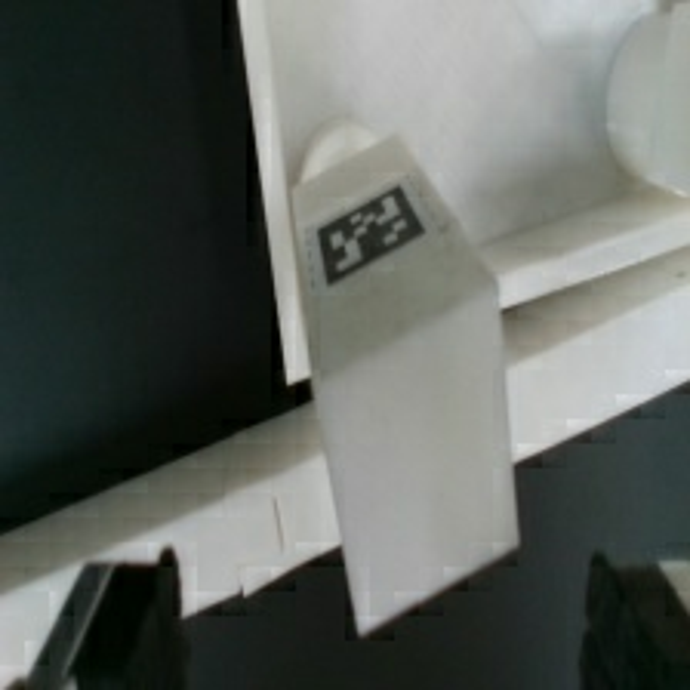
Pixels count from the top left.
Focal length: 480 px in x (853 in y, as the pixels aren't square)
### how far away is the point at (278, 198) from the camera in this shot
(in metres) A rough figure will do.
~0.15 m

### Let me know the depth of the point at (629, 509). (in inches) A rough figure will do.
~8 in

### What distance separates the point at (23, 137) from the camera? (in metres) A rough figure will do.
~0.16 m

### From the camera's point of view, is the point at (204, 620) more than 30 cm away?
Nope

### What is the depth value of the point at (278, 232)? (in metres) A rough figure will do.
~0.15 m

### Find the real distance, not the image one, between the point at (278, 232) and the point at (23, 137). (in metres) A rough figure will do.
~0.09 m

